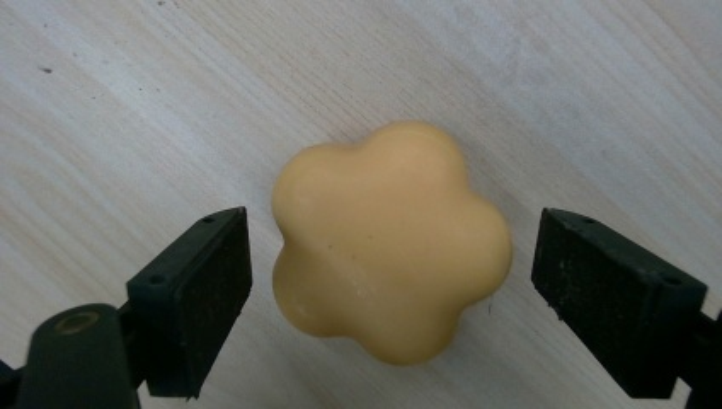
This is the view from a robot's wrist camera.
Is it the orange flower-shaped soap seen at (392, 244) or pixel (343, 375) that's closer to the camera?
orange flower-shaped soap seen at (392, 244)

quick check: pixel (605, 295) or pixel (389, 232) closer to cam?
pixel (605, 295)

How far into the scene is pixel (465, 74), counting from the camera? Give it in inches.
4.6

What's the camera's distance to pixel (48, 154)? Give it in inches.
5.0

